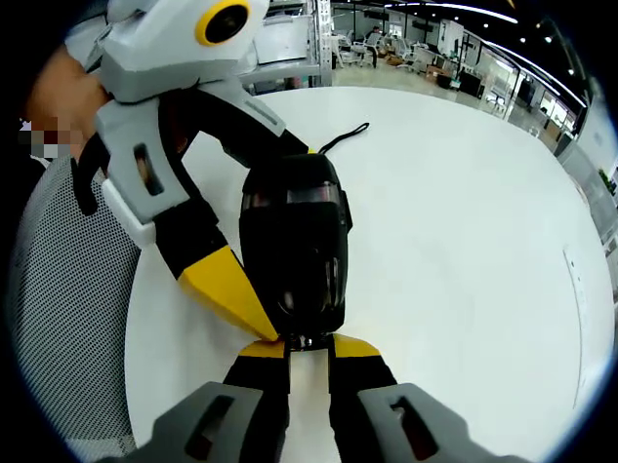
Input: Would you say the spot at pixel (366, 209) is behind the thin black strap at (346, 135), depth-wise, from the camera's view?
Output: No
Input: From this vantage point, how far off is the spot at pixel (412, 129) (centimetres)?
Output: 25.8 cm
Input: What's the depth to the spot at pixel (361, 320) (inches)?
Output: 5.0 in
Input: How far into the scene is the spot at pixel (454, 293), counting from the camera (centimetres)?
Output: 12.8 cm
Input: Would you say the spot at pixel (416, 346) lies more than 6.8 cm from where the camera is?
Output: Yes
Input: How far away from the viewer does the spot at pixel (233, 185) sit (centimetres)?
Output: 20.7 cm
